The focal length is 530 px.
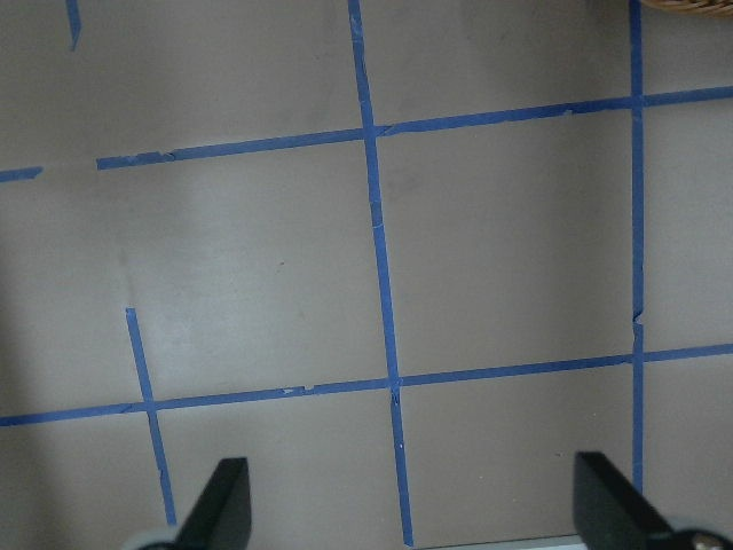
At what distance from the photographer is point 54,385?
1.740ft

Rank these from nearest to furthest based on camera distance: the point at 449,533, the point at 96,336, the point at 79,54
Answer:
the point at 79,54 < the point at 96,336 < the point at 449,533

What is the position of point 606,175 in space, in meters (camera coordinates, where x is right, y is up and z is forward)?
(0.213, 0.089, 0.479)

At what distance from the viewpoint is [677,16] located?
1.477ft

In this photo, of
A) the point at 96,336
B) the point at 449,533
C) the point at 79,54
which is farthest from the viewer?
the point at 449,533

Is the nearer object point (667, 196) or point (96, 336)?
point (667, 196)

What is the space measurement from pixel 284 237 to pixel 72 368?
25.2 centimetres

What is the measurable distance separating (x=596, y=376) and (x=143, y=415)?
1.476ft

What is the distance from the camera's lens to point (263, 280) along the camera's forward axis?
504 millimetres

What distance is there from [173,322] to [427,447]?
0.918 ft

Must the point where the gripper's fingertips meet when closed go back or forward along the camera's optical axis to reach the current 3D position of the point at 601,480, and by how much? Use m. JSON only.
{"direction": "back", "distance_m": 0.033}

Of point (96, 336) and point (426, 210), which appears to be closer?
point (426, 210)

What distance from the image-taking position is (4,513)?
56.2cm

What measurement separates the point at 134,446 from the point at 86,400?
6.7cm

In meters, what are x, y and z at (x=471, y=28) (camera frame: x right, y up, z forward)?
(0.087, 0.211, 0.455)

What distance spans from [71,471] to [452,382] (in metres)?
0.404

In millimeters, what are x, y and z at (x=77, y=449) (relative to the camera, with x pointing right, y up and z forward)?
(-299, -179, 545)

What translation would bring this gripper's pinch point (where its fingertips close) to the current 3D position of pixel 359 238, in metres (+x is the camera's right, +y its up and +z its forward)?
(-0.021, 0.091, 0.334)

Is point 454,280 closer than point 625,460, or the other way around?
point 454,280

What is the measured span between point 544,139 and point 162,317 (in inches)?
15.45

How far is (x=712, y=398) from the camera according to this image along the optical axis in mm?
522

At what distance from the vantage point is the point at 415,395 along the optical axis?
0.526 meters

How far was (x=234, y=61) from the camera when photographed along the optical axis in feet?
1.521

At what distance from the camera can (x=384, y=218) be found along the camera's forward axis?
1.608 feet

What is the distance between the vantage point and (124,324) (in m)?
0.516

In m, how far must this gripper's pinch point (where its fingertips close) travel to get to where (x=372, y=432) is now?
0.388

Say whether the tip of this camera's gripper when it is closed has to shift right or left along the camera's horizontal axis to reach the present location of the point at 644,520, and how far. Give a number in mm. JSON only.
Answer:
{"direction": "right", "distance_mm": 46}
